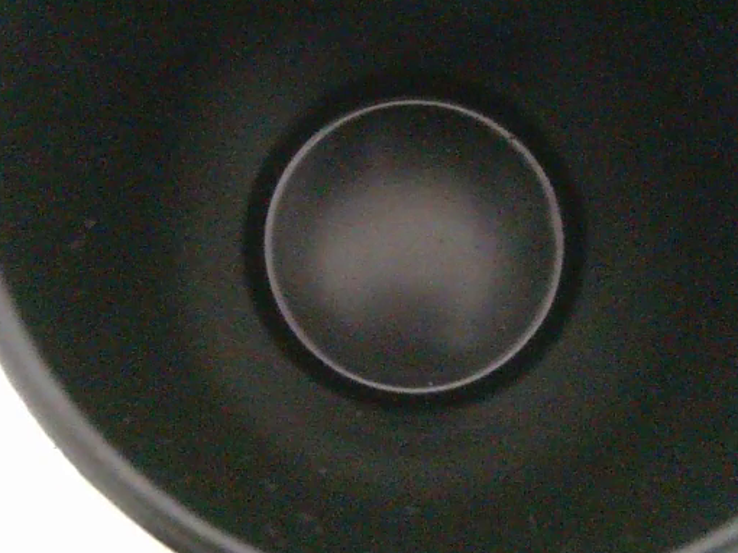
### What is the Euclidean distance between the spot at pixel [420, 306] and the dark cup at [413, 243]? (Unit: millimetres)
15 millimetres

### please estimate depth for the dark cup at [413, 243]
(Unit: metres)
0.135 metres

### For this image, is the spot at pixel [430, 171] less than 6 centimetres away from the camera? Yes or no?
no

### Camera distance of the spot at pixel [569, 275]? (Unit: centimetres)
12.3 centimetres

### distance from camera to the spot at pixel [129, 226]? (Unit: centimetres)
6.9 centimetres

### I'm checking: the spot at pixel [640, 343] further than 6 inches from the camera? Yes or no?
no

